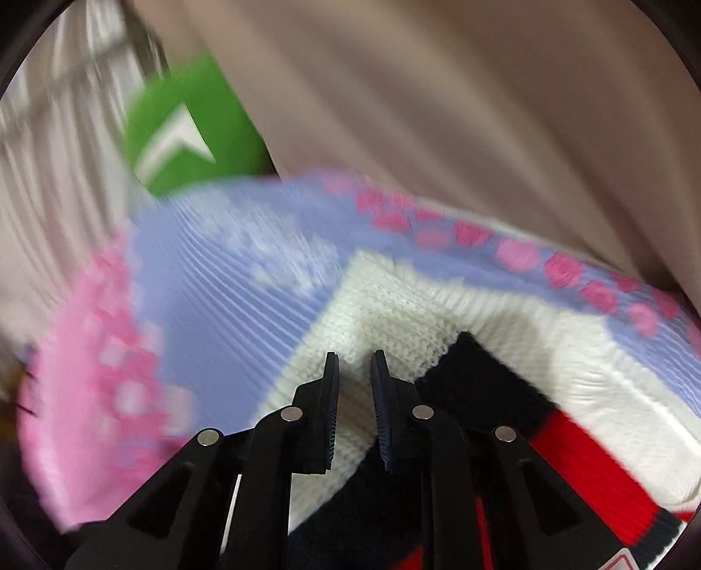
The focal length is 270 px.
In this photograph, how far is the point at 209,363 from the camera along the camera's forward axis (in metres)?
0.158

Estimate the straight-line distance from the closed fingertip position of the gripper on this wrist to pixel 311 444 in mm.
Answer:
60

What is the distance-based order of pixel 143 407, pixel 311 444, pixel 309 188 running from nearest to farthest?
1. pixel 311 444
2. pixel 143 407
3. pixel 309 188

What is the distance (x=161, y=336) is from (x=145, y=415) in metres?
0.067

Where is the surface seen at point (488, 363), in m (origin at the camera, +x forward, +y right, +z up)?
(0.112, 0.063, -0.031)

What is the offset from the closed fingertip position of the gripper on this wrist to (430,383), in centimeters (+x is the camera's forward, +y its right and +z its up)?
(-1.5, 3.4, -0.3)

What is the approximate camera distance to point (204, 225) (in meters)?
0.237

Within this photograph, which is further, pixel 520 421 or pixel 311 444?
pixel 520 421

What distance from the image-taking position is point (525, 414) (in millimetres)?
94

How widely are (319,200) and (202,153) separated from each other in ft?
1.003

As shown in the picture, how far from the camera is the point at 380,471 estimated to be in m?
0.096

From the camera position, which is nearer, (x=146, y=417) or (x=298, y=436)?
(x=298, y=436)

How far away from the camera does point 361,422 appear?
0.363 ft

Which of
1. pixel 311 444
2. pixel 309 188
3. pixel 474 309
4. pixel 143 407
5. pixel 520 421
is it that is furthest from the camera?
pixel 309 188

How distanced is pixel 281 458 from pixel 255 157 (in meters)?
0.429

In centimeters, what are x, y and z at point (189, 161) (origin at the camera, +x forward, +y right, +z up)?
(35.9, -27.1, 22.6)

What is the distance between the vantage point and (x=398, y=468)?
2.67 inches

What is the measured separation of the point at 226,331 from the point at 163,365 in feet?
0.229

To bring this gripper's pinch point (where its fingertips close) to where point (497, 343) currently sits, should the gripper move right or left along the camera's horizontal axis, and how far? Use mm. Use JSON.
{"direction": "right", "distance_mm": 68}

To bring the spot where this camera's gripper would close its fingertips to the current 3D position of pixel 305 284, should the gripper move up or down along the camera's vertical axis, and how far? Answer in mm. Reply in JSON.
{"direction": "up", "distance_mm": 43}

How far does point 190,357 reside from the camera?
0.165 metres

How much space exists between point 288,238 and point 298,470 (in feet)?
0.508

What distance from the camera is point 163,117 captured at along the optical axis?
0.302m

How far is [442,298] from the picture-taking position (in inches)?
5.31

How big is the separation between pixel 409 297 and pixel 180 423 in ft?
0.543

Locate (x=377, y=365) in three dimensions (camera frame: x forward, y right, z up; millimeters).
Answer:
(108, 10, -28)

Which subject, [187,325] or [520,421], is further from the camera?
[187,325]
